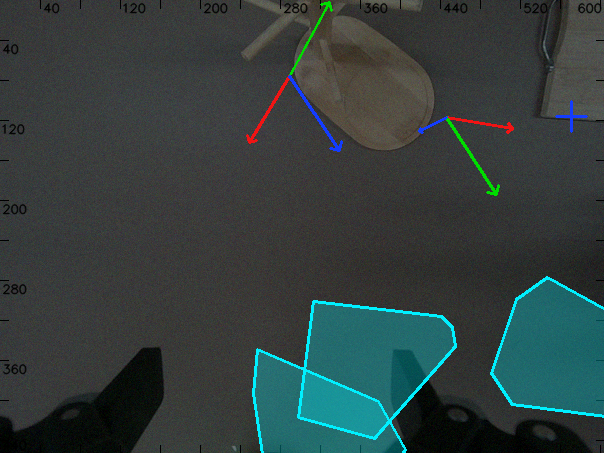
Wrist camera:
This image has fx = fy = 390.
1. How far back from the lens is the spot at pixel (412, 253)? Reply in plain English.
From where the picture was taken, the spot at pixel (412, 253) is about 61.4 cm away.
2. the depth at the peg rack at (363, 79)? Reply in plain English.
In this image, the depth of the peg rack at (363, 79) is roughly 55.7 cm.
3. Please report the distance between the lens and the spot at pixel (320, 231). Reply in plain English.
Seen from the camera, the spot at pixel (320, 231) lies at a depth of 61.4 cm.
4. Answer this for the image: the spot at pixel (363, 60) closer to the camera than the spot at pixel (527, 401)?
yes
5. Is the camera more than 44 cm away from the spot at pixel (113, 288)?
yes
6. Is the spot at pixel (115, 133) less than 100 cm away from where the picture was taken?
yes
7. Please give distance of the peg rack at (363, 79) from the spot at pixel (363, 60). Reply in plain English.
The Euclidean distance from the peg rack at (363, 79) to the spot at pixel (363, 60) measures 2.5 cm.
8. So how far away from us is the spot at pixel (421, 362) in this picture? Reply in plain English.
Measured from the camera, the spot at pixel (421, 362) is 65.0 cm away.
